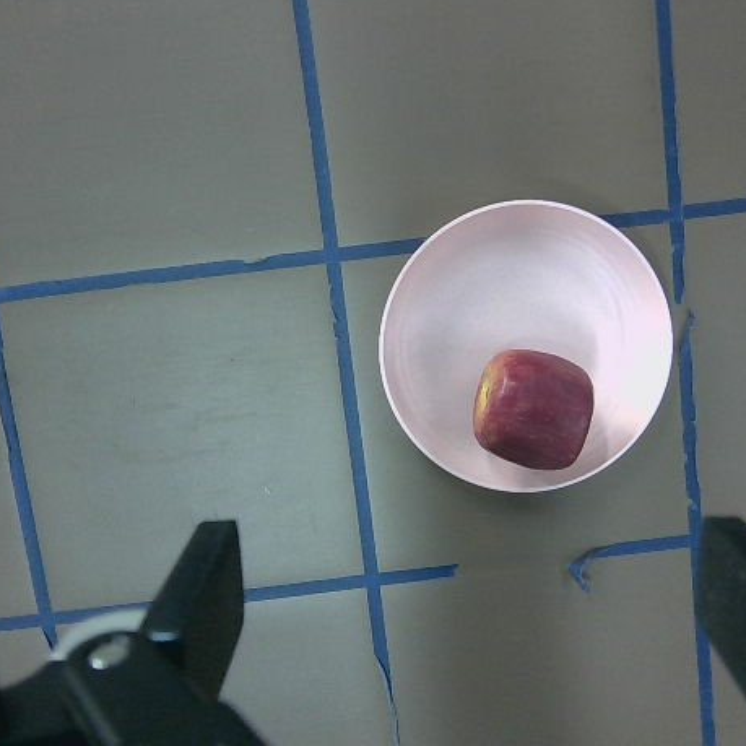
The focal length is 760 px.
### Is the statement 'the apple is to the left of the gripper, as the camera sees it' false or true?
false

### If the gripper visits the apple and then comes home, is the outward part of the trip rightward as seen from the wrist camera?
yes

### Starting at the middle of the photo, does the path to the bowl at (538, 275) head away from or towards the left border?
away from

